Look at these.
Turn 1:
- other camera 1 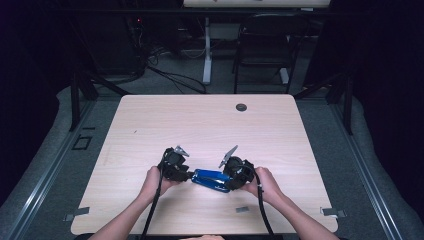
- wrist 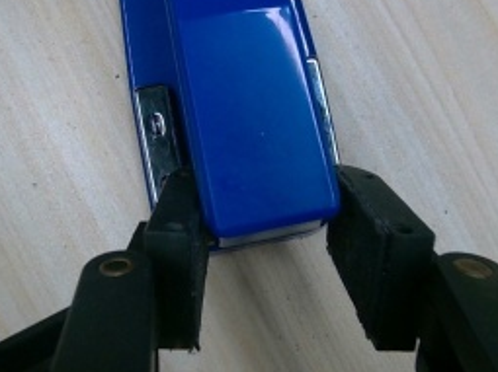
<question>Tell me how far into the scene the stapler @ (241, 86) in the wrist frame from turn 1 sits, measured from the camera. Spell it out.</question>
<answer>Eight centimetres.</answer>
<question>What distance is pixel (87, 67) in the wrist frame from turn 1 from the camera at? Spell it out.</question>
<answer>Thirteen centimetres.</answer>
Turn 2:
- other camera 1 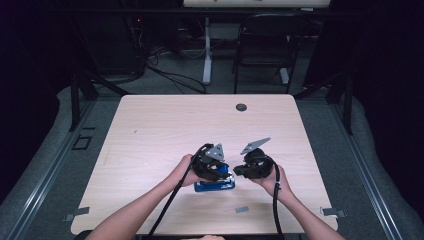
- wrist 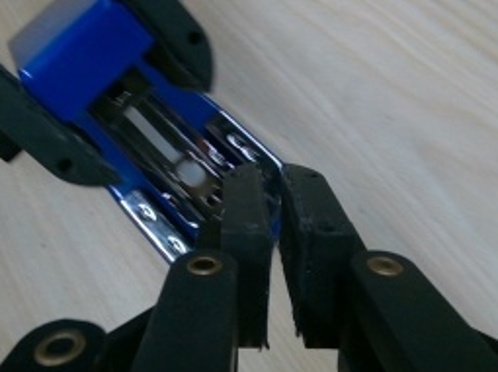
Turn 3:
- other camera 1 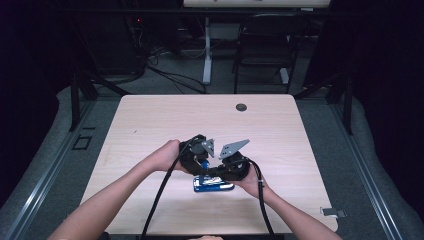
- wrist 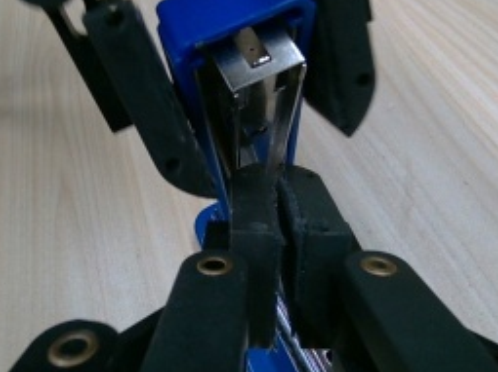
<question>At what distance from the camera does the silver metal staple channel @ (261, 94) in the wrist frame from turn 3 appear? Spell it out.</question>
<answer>Seven centimetres.</answer>
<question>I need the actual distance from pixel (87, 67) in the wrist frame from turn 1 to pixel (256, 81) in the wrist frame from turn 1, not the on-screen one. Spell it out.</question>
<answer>Seven centimetres.</answer>
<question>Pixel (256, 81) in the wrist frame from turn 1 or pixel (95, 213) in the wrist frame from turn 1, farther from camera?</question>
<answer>Pixel (95, 213) in the wrist frame from turn 1.</answer>
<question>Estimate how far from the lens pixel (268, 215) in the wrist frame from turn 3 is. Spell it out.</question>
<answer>Seven centimetres.</answer>
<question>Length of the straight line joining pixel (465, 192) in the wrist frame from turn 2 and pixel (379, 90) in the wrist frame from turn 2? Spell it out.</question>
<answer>Five centimetres.</answer>
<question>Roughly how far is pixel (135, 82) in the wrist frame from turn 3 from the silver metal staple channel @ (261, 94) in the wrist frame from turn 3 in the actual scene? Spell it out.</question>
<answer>Two centimetres.</answer>
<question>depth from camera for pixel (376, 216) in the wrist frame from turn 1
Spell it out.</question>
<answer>Eight centimetres.</answer>
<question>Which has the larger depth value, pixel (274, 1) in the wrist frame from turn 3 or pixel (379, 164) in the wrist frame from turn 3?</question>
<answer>Pixel (379, 164) in the wrist frame from turn 3.</answer>
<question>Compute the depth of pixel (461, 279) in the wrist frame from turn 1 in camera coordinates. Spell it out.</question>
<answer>Seven centimetres.</answer>
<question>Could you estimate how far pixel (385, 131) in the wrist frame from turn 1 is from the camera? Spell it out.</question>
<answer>Fourteen centimetres.</answer>
